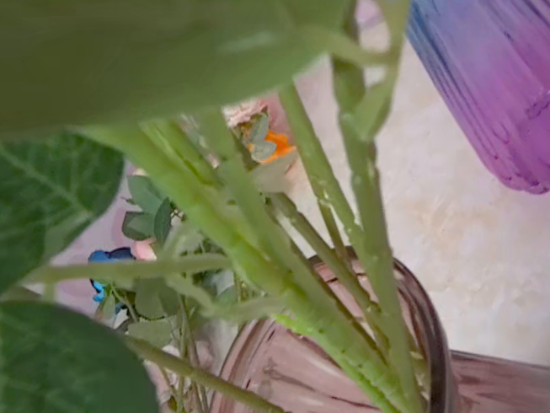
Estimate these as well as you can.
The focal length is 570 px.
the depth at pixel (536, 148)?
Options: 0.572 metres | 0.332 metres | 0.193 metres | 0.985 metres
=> 0.332 metres
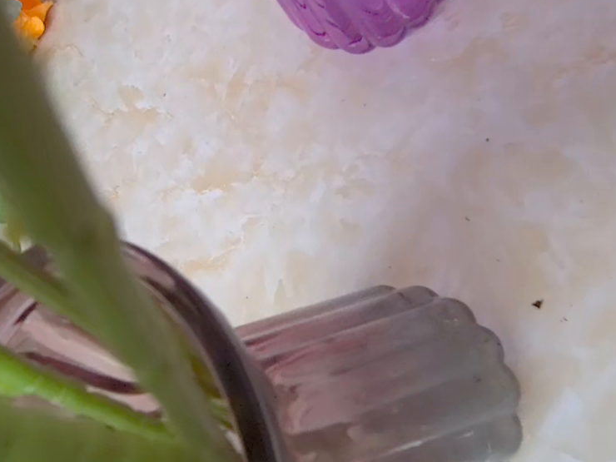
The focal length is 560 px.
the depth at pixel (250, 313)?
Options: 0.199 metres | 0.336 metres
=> 0.336 metres
